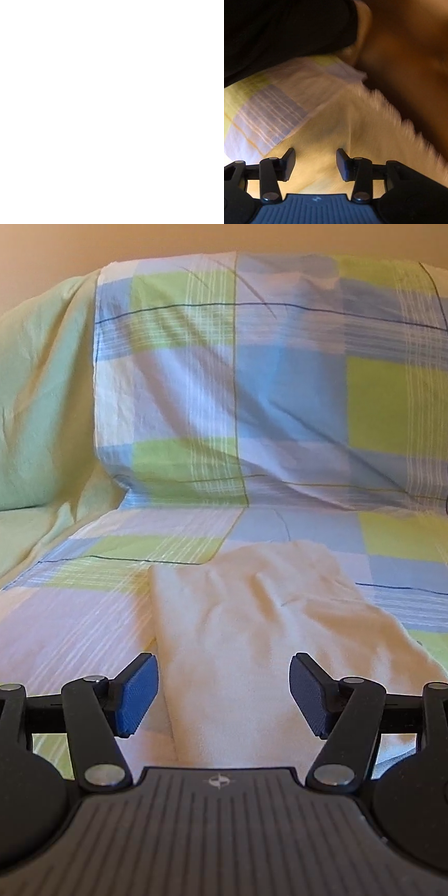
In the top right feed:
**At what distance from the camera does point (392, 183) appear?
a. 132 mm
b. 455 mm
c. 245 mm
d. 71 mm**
d

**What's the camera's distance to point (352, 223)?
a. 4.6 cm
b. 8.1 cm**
a

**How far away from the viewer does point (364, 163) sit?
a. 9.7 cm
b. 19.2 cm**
a

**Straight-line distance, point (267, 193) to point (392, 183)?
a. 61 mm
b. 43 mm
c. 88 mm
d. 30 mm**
a

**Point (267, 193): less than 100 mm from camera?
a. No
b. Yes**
b

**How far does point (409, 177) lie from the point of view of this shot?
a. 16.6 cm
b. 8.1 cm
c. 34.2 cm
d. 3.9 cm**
b

